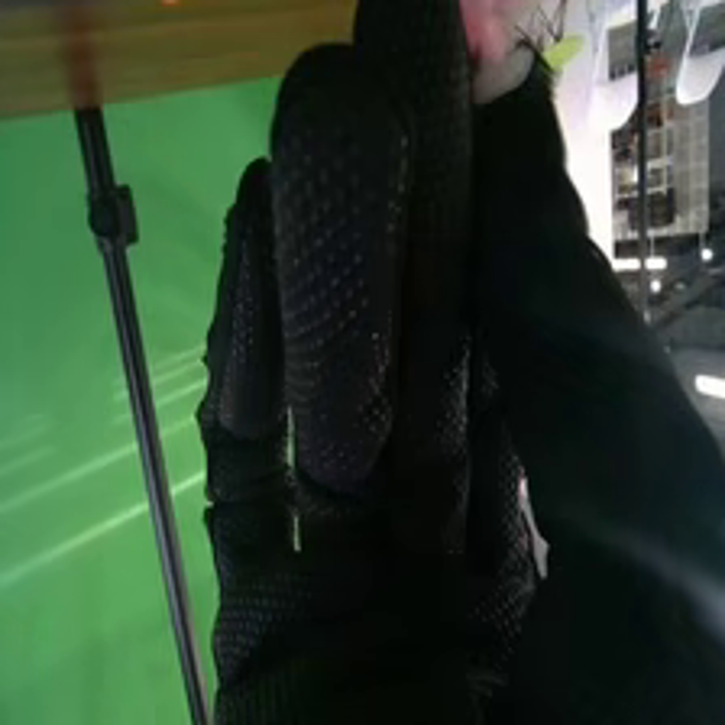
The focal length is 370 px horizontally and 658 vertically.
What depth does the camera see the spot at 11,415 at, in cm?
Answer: About 96.0 centimeters
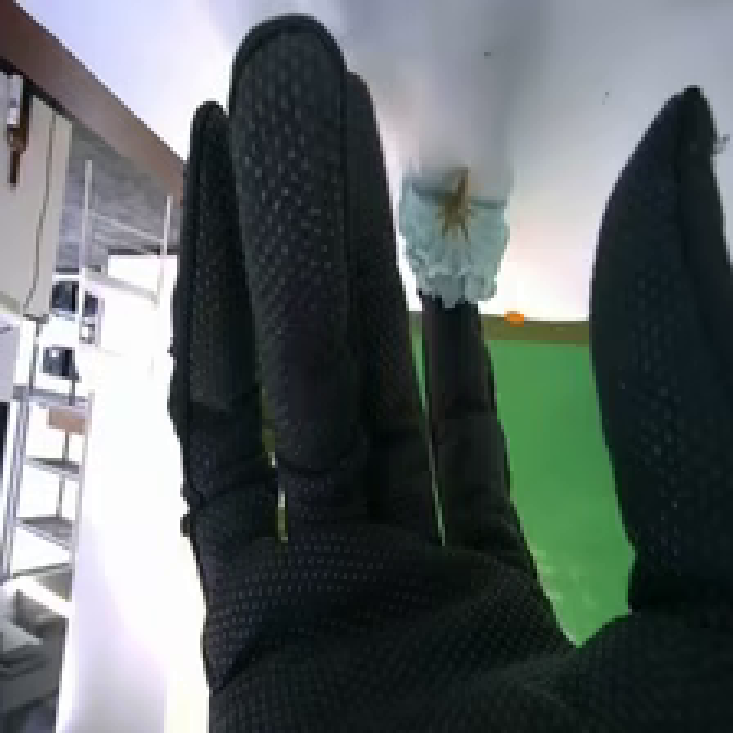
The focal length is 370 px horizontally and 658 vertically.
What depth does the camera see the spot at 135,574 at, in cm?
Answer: About 280.0 centimeters
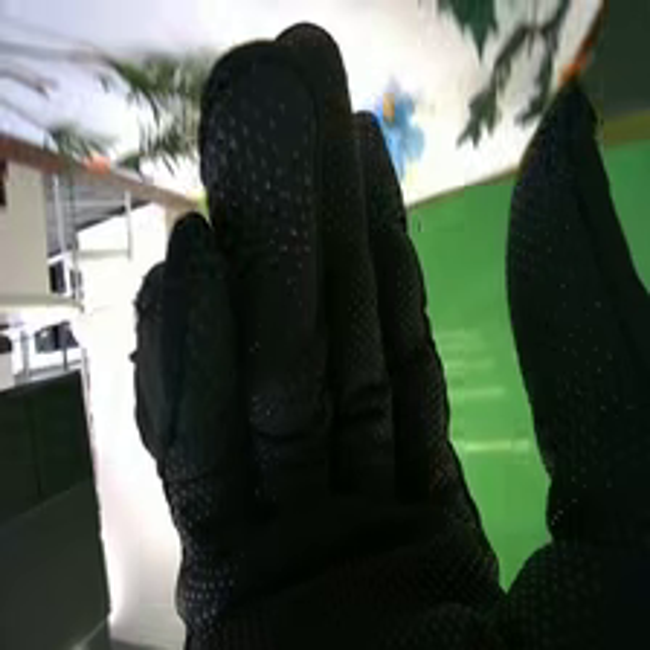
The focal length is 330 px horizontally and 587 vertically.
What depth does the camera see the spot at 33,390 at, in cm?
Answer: About 72.3 centimeters
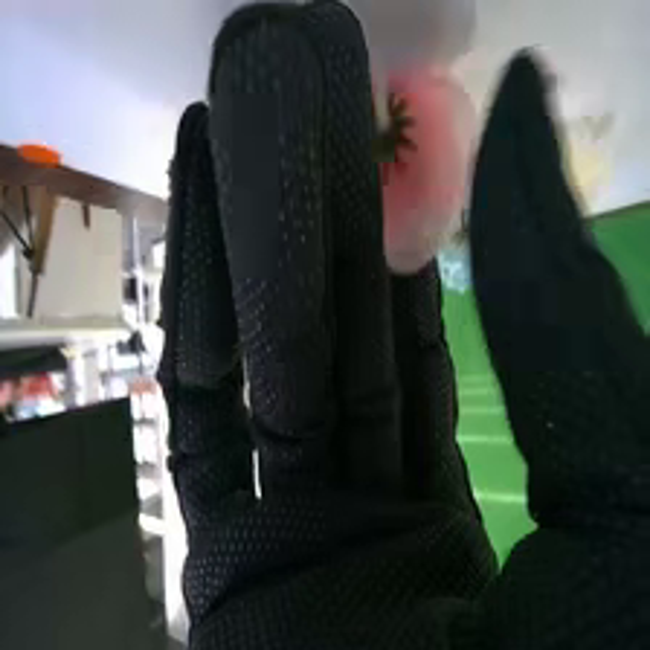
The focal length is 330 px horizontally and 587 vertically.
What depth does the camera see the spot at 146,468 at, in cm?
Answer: About 424.1 centimeters
